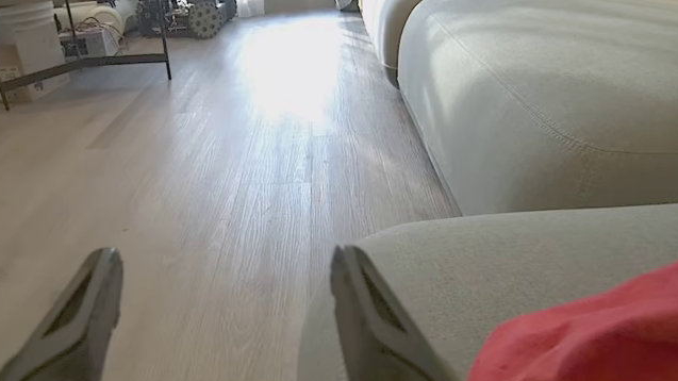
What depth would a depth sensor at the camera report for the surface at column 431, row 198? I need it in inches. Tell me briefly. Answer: Approximately 47.9 inches.
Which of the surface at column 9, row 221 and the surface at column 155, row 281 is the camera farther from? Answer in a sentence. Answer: The farther one is the surface at column 9, row 221.
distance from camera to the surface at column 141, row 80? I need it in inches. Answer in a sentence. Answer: The depth is 89.1 inches.
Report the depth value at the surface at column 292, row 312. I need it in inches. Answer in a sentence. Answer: Its depth is about 34.5 inches.
